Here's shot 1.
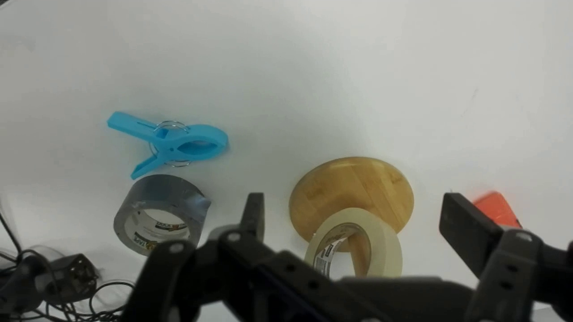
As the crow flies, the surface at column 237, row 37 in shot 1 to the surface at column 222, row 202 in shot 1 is twenty-two centimetres.
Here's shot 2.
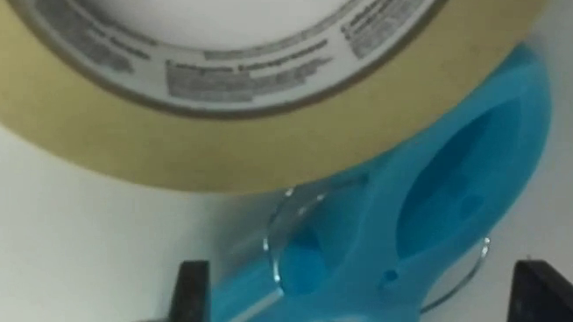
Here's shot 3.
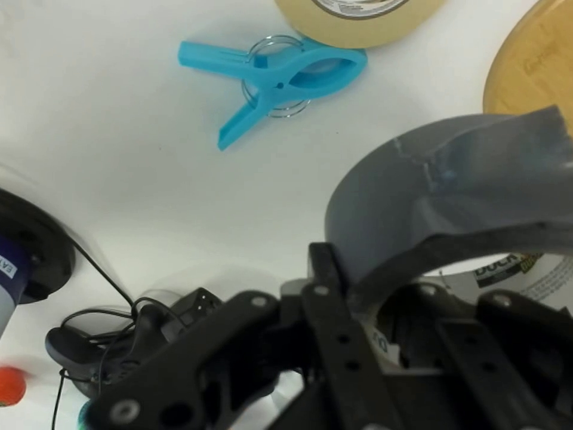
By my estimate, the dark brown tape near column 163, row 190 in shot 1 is thirty-nine centimetres from the camera.
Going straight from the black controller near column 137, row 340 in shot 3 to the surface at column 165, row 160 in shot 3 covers twenty-five centimetres.
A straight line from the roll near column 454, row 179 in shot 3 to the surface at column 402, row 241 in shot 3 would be two centimetres long.
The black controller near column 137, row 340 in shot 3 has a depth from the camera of fifty centimetres.
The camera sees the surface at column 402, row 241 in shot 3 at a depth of twelve centimetres.
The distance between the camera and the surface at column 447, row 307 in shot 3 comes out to twelve centimetres.
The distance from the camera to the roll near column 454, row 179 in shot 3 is twelve centimetres.
